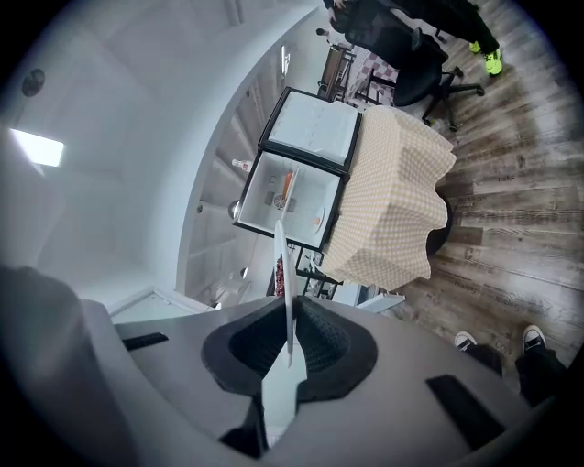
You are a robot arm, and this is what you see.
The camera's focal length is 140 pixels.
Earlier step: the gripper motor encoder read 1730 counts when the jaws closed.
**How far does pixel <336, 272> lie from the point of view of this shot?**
The distance between the lens and pixel <336, 272> is 61.4 cm.

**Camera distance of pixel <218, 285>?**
The picture puts pixel <218, 285> at a depth of 364.9 cm.

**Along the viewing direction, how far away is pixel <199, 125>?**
Along the camera's viewing axis, pixel <199, 125> is 130.4 cm out.

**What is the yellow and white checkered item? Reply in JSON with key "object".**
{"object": "tablecloth"}

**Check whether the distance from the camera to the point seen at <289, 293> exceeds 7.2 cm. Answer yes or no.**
yes

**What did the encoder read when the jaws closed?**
The encoder read 1730 counts.

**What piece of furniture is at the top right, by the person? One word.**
Chair

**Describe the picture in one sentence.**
A wrist or gripper camera's wide view shows a room with an open, dark-edged white container beside a checkered cloth, a wood-look floor, an office chair and parts of people.

